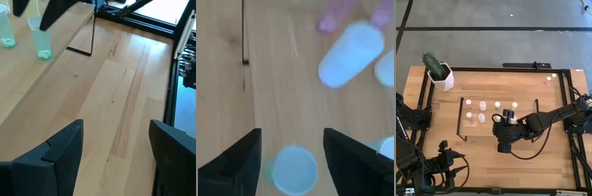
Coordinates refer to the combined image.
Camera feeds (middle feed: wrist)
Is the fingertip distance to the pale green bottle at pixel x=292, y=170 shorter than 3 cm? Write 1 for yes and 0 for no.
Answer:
1
